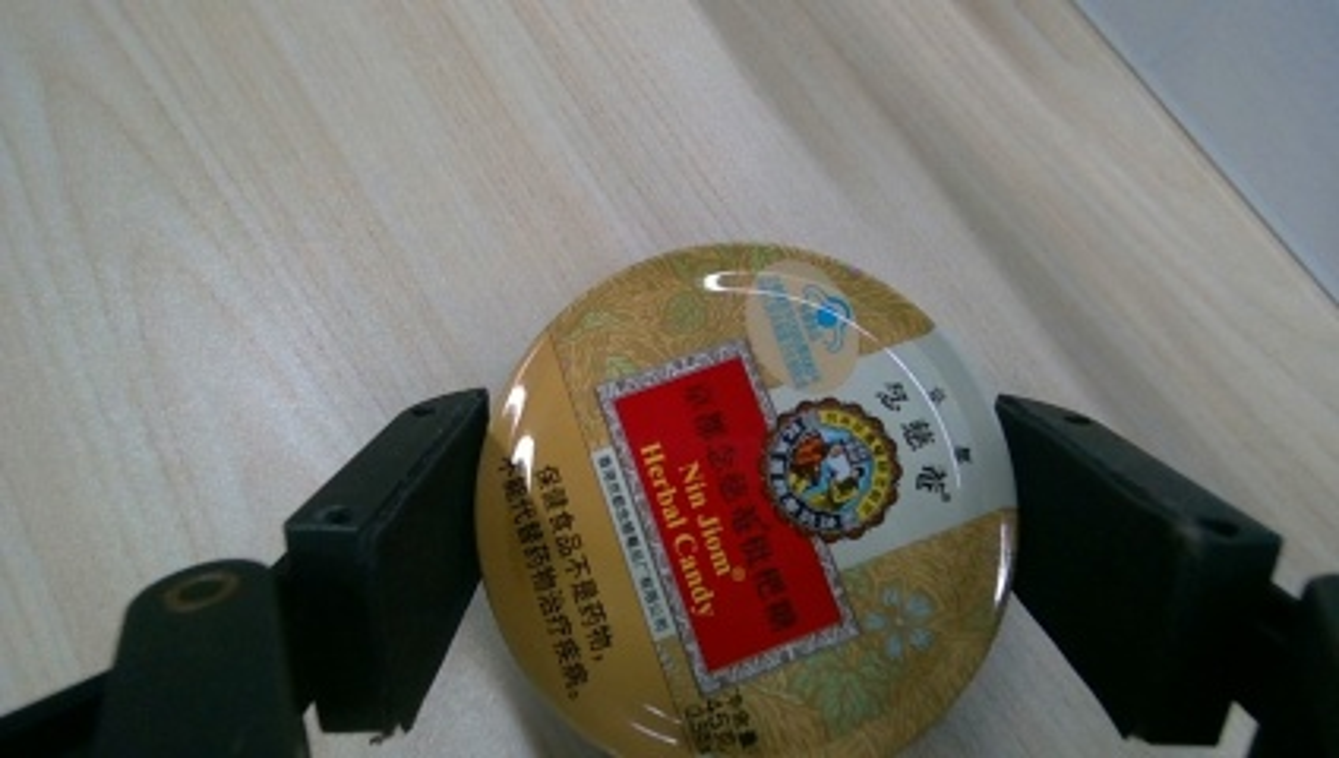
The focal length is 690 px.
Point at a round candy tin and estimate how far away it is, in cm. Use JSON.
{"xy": [746, 481], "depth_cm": 7.6}
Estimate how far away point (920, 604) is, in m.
0.073
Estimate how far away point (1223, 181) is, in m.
0.125
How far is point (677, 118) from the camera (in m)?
0.125
